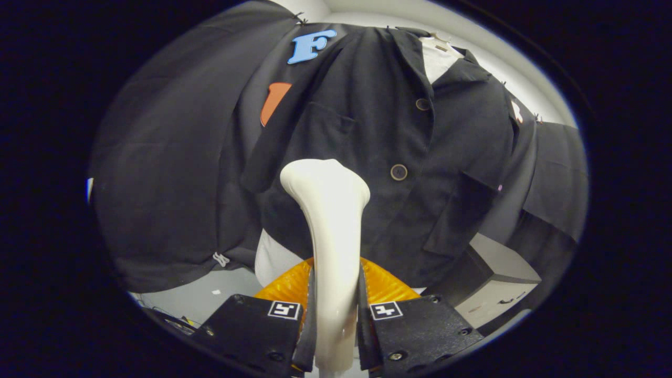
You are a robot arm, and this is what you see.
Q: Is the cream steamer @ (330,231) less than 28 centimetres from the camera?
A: Yes.
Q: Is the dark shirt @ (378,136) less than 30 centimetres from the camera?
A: Yes.
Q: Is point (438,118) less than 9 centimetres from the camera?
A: No.
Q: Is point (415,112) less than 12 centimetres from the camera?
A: No.
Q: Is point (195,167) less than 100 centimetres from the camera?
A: Yes.
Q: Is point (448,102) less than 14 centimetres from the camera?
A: No.
